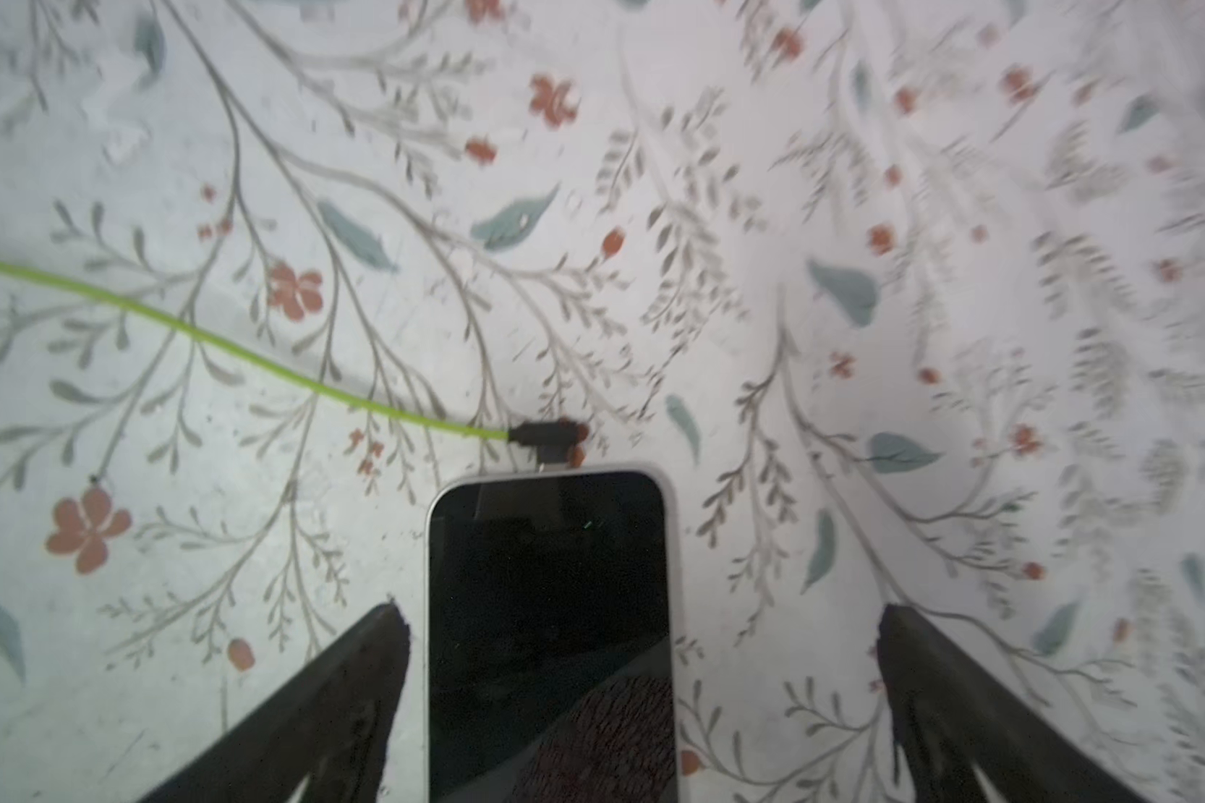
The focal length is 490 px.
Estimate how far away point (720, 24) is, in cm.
18.1
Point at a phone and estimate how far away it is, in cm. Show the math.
Position in the image: (547, 626)
Edge pixels: (425, 641), (670, 635)
Apparent size = √((670 − 425)² + (641 − 635)²) = 245 px
True size ≈ 7.4 cm
Depth = focal length × true size ÷ apparent size = 490 × 7.4 ÷ 245 = 14.8 cm
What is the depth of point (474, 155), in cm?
15.6
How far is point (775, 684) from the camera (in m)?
0.17
